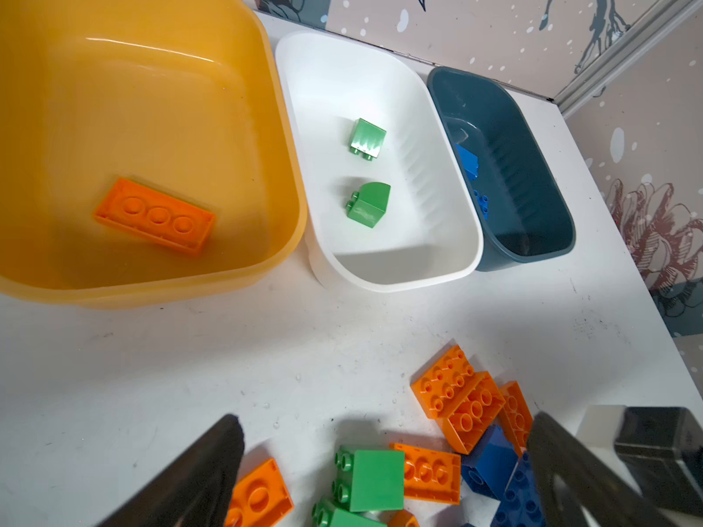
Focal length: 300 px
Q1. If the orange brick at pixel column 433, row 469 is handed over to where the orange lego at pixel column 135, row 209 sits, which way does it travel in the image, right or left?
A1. left

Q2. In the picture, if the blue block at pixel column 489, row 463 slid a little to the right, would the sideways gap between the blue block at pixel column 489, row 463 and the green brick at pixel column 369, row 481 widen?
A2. yes

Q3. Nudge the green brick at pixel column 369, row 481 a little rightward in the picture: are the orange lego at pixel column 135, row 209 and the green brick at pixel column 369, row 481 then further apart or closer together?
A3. further apart

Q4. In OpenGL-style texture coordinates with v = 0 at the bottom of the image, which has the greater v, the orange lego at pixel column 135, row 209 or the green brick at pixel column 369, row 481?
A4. the orange lego

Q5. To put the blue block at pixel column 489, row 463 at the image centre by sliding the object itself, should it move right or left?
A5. left

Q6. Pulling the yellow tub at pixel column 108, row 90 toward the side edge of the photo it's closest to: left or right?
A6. left

